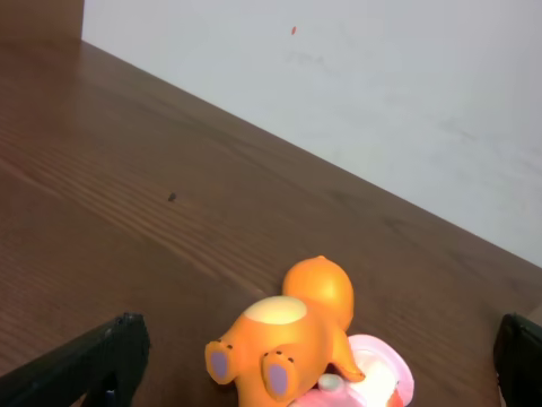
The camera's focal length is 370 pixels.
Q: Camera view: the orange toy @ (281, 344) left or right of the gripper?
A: left
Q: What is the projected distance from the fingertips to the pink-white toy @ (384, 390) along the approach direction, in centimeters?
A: 8.9 centimetres
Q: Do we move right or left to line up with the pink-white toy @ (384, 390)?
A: right
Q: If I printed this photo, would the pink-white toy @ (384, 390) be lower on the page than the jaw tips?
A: yes
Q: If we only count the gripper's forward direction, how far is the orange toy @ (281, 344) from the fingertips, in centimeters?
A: 8.4 centimetres
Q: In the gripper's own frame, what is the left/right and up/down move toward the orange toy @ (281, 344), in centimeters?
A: 1.9 centimetres left and 9.4 centimetres down
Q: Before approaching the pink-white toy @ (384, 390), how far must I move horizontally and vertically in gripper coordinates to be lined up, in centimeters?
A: 4.5 centimetres right and 14.0 centimetres down
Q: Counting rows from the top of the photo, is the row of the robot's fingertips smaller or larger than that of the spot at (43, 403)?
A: smaller
